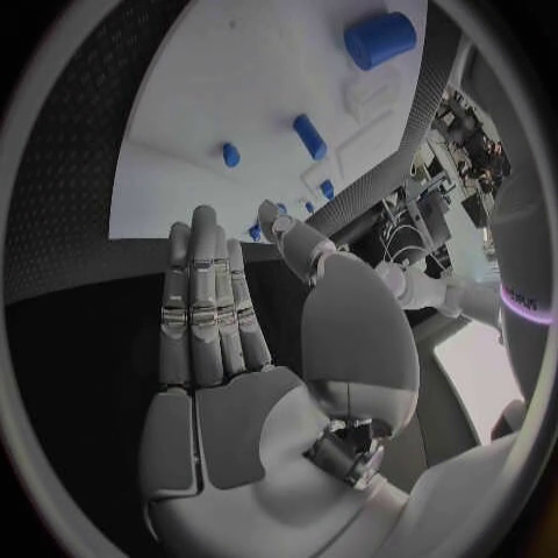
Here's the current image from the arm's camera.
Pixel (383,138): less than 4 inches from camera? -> No
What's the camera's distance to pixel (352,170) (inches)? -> 10.5
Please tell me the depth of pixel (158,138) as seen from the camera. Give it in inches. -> 3.2
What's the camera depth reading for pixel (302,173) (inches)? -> 8.6
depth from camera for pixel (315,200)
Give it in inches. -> 12.7
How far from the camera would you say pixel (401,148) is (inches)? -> 10.3
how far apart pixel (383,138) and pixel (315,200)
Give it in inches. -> 6.8
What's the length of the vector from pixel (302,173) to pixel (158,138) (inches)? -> 7.7
